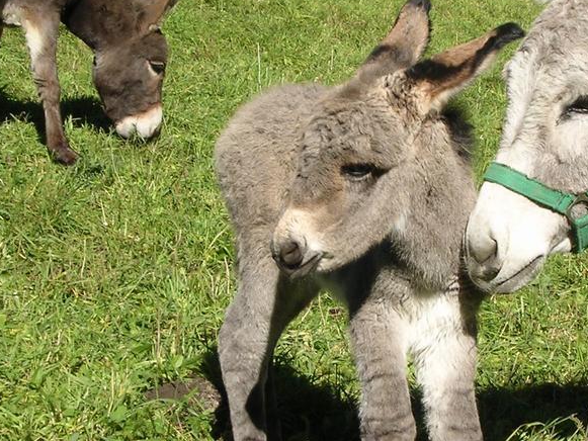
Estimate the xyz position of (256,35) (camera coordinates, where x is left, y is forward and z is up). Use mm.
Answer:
(363, 9506, 1812)

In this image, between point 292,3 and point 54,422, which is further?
point 292,3

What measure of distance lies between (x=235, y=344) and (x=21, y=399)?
0.85m

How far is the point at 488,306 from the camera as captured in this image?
500 centimetres

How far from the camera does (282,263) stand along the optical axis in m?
3.07

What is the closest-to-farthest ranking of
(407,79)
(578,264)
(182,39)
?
1. (407,79)
2. (578,264)
3. (182,39)

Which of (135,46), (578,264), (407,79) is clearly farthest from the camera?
(135,46)

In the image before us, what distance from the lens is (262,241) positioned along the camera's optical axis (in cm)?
374

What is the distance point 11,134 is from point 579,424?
4.52m

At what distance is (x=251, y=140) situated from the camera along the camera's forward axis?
3.92 m

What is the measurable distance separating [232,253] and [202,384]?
1.15 meters

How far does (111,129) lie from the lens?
7482 mm

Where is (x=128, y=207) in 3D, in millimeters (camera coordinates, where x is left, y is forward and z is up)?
(944, 5580, 72)

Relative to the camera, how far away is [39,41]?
7.31 meters

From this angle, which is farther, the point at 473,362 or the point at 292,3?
the point at 292,3

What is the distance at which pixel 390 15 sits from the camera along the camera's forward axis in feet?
34.8

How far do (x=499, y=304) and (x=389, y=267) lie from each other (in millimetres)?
1877

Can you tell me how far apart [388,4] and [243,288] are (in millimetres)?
7750

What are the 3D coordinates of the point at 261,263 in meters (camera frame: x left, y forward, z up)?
(0.12, 3.75, -0.17)

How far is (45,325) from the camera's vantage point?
14.3 feet

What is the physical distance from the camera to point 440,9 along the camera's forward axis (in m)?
11.3

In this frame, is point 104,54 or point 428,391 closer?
point 428,391

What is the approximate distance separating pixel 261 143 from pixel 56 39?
13.4 feet
